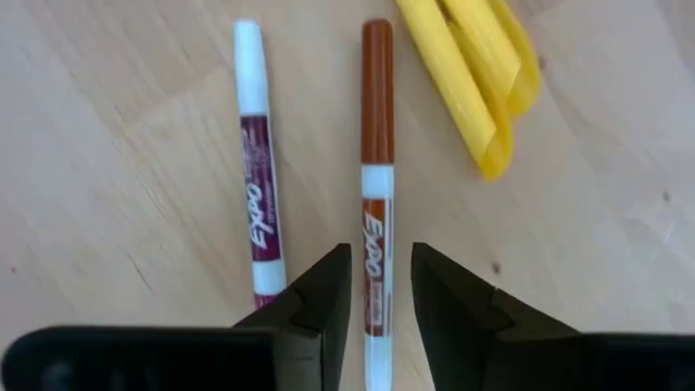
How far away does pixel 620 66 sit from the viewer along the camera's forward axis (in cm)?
12.6

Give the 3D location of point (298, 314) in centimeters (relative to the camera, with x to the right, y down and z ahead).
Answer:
(-0.9, 2.1, 6.3)

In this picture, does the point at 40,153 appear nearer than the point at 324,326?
No

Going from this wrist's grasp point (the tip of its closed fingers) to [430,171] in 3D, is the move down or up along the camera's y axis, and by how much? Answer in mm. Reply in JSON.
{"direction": "up", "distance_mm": 29}

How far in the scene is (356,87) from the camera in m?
0.123

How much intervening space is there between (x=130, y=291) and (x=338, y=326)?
93 mm

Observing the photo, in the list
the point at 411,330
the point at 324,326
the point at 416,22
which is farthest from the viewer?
the point at 411,330

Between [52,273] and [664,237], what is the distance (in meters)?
0.227

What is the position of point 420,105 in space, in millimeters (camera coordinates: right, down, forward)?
(25, -33, 124)

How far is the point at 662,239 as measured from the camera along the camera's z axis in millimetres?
132

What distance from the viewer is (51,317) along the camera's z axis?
0.417 feet

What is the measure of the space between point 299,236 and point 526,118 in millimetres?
92

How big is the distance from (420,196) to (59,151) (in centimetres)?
13.0

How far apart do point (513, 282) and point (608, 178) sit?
0.052 meters

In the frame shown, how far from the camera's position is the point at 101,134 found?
123 millimetres

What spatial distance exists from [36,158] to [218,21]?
3.17 inches

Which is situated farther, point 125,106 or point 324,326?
point 125,106

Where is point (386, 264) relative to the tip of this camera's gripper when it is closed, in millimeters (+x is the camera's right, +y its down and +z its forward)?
(2, 3, 9)

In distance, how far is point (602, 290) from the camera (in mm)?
134

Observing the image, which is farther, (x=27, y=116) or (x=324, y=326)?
(x=27, y=116)

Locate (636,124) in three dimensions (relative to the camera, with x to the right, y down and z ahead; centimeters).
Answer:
(10.5, -2.8, 12.8)

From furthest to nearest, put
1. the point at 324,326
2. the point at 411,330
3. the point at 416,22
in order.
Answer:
the point at 411,330 → the point at 416,22 → the point at 324,326

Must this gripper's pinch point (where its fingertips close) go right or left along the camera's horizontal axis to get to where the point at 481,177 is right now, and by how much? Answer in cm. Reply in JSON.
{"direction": "right", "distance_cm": 3.8}

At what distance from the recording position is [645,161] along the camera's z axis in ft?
0.423

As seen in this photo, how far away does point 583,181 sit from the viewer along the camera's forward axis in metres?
0.129

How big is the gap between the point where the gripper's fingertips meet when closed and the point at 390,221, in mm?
15

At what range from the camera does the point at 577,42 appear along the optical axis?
0.126 m
